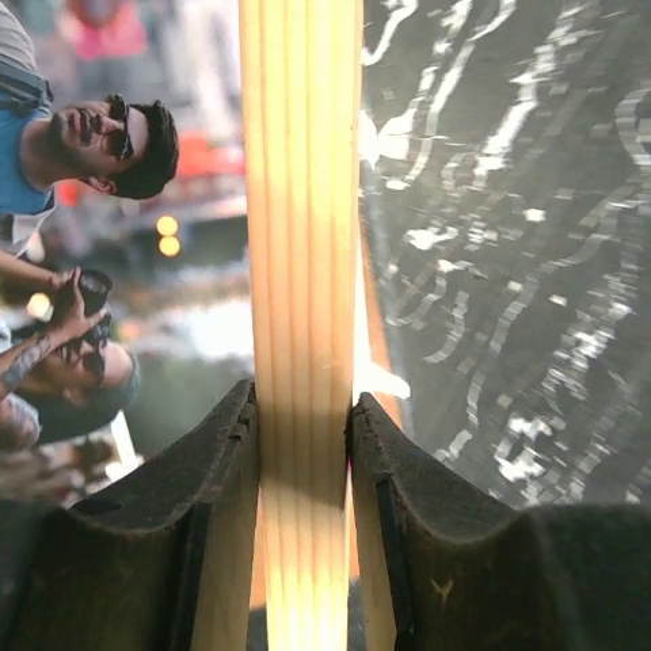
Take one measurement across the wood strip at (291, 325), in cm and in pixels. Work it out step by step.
True size ≈ 2.0 cm
Edges: (255, 325), (353, 325)
Size in pixels = 353 − 255 = 98 px
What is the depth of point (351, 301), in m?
0.12
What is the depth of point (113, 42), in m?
0.22
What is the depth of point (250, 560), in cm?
11.3
